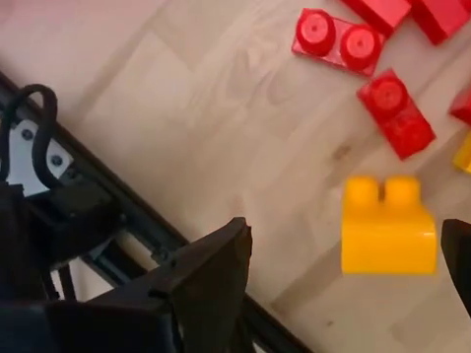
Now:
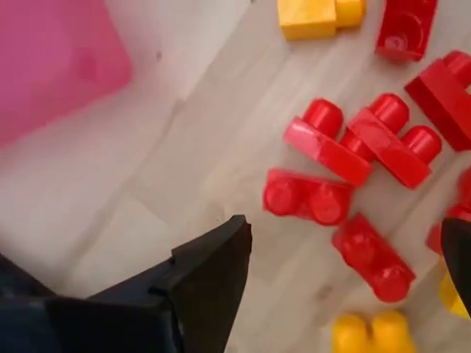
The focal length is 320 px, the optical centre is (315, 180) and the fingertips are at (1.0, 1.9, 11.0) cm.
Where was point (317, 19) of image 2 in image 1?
out of view
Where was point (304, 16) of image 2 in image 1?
out of view
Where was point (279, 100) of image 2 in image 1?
out of view
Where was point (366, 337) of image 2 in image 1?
[377, 199]
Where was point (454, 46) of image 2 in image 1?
out of view
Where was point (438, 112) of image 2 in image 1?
out of view
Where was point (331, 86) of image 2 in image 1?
out of view
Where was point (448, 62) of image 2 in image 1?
out of view
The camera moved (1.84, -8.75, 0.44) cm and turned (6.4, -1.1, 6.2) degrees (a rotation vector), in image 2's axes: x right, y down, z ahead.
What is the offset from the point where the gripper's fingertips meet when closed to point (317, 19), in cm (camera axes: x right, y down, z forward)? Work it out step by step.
In image 1: out of view, so can't triangulate
Depth ≈ 20.8 cm
Right of the camera = (x − centre x) × depth / focal length = (317 − 315) × 20.8 / 320 = 0.1 cm
Down from the camera = (y − centre y) × depth / focal length = (19 − 180) × 20.8 / 320 = -10.5 cm
From the fingertips = (right, down, depth) − fingertips = (0.1, -10.5, 20.8) − (1.0, 1.9, 11.0) = (-0.9, -12.4, 9.8) cm
Between the fingers? no
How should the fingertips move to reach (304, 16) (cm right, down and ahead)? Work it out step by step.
In image 1: out of view, so can't triangulate
Depth ≈ 20.9 cm
Right of the camera = (x − centre x) × depth / focal length = (304 − 315) × 20.9 / 320 = -0.7 cm
Down from the camera = (y − centre y) × depth / focal length = (16 − 180) × 20.9 / 320 = -10.7 cm
From the fingertips = (right, down, depth) − fingertips = (-0.7, -10.7, 20.9) − (1.0, 1.9, 11.0) = (-1.7, -12.6, 9.9) cm
Between the fingers? no
